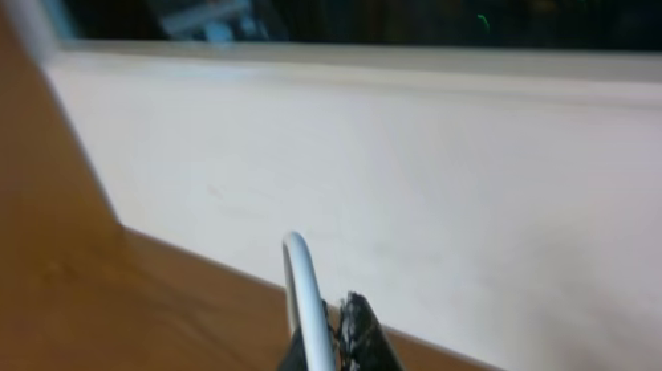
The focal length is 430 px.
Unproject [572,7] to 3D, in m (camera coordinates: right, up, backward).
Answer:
(0.208, 0.154, -0.369)

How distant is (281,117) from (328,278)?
252 millimetres

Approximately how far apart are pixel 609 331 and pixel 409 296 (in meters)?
0.217

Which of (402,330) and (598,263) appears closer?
(598,263)

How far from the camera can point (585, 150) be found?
0.348 meters

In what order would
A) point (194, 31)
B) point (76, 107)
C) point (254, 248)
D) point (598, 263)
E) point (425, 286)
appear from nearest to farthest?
1. point (598, 263)
2. point (425, 286)
3. point (194, 31)
4. point (254, 248)
5. point (76, 107)

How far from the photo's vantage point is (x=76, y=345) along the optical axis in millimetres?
664

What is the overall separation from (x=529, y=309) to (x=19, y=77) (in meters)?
0.838

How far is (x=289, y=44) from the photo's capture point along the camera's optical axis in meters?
0.527

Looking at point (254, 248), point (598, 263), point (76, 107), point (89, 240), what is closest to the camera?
point (598, 263)

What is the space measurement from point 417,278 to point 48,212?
69.2cm

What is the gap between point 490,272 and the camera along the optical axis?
46.4 cm

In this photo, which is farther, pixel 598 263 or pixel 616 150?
pixel 598 263

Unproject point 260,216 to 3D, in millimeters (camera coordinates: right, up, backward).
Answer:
(-103, -46, -635)

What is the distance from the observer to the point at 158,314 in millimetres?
698

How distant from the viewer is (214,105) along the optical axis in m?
0.564

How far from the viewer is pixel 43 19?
71.8cm

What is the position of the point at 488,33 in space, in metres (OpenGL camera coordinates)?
(0.152, 0.146, -0.412)

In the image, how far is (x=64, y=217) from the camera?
0.822m

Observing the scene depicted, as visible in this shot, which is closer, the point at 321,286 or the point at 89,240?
the point at 321,286

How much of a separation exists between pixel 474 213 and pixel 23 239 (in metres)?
0.780

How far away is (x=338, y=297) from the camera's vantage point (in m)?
0.636

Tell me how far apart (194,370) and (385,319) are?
0.276 metres
